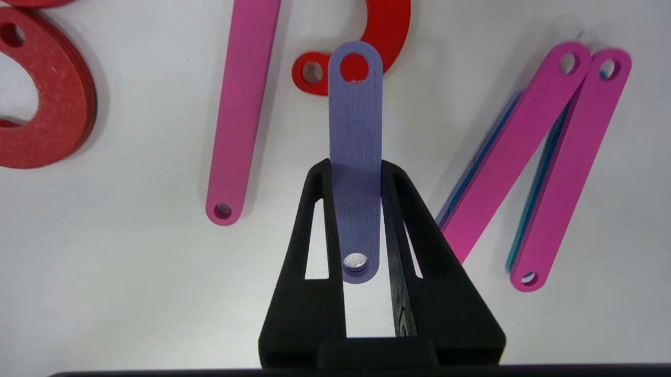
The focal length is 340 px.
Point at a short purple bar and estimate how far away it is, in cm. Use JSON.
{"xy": [356, 136], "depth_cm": 11.7}
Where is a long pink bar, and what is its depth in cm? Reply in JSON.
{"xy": [241, 110], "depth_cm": 15.4}
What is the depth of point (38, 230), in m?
0.175
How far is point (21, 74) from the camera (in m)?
0.150
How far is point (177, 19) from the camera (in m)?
0.146
